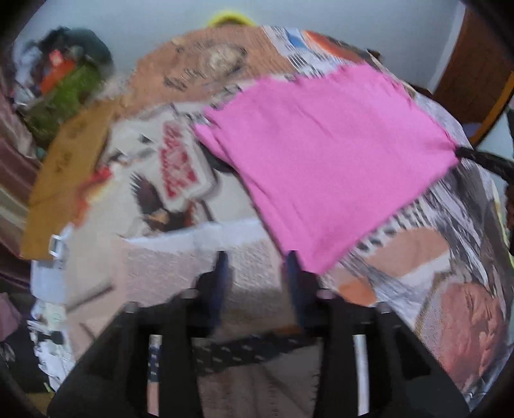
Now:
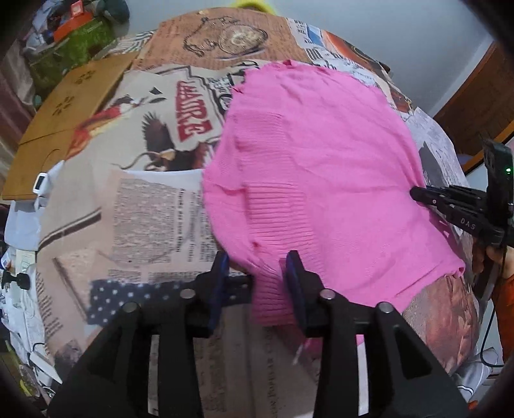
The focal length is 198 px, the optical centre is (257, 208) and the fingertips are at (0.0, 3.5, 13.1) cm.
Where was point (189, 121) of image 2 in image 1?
[174, 176]
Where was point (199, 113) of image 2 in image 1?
[183, 164]
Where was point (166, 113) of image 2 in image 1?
[152, 170]
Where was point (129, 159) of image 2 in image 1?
[126, 225]
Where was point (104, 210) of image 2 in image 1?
[116, 280]
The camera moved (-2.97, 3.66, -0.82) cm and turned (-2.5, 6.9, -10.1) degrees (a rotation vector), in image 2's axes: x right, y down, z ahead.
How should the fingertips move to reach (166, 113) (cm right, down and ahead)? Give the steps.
Same point in image 1: (152, 170)
Lens distortion: too large to triangulate
Estimated depth ~ 20.4 cm
Right of the camera ~ -11.1 cm
Down from the camera ~ -11.6 cm
Offset = (right, down, depth) - fingertips = (-11.1, -11.6, 20.4) - (0.0, 3.5, 13.1) = (-11.1, -15.1, 7.3) cm
Would closing now pinch that exact spot? no
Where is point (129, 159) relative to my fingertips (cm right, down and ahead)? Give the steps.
Same point in image 1: (126, 225)
Lens distortion: large, but it mostly cancels out here
Corrected for the turn = (126, 225) rotated by (2.5, -6.9, 10.1) degrees = (88, 190)
Shift in x = 88 - 129 = -41 px
Pixels from centre = 88 - 257 = -169 px
Depth = (focal length * move right - pixels from centre * move ahead) / shift = (198 * (-2.97) - (-169) * (-0.82)) / (-41) = (-588.06 - 138.58) / (-41) = -726.64 / (-41) = 17.7 cm
Right of the camera ~ -13.9 cm
Down from the camera ~ -5.3 cm
Offset = (right, down, depth) - fingertips = (-13.9, -5.3, 17.7) - (0.0, 3.5, 13.1) = (-13.9, -8.8, 4.6) cm
Would closing now pinch that exact spot? no
